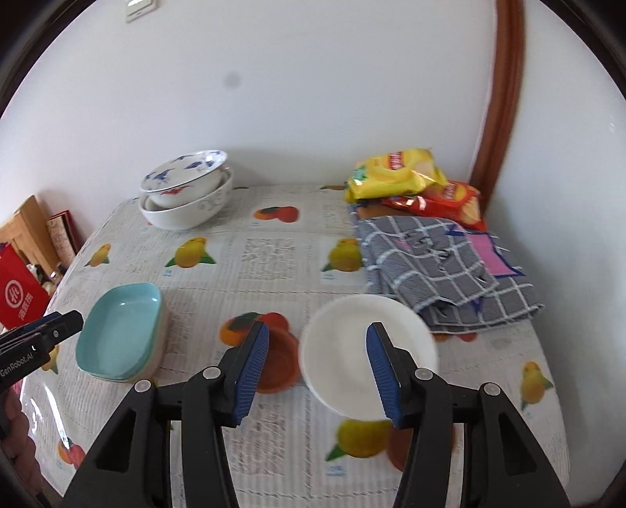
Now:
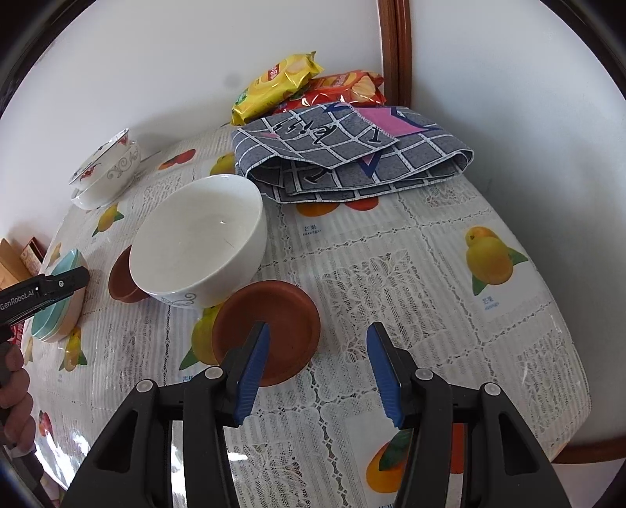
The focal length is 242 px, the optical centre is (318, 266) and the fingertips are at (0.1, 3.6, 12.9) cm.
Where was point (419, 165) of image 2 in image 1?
[509, 313]
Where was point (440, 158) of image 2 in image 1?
[524, 309]
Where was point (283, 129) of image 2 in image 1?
[412, 241]
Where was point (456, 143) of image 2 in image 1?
[534, 295]
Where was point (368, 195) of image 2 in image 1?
[473, 330]
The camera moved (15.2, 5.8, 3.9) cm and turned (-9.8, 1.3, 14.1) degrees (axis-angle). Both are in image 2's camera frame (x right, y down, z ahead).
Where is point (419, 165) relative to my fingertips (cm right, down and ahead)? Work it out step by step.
In image 1: (509, 313)
Lens distortion: too large to triangulate
Estimated depth ≈ 21.1 cm
Right of the camera ≈ 10.1 cm
Down from the camera ≈ -10.1 cm
Offset = (right, down, depth) - fingertips = (10.1, -10.1, 21.1) - (0.1, 3.6, 12.9) = (10.0, -13.7, 8.2) cm
Between the fingers? no
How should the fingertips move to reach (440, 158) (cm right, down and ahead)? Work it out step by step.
In image 1: (524, 309)
Lens distortion: too large to triangulate
Estimated depth ≈ 20.2 cm
Right of the camera ≈ 12.3 cm
Down from the camera ≈ -10.9 cm
Offset = (right, down, depth) - fingertips = (12.3, -10.9, 20.2) - (0.1, 3.6, 12.9) = (12.2, -14.5, 7.3) cm
Between the fingers? no
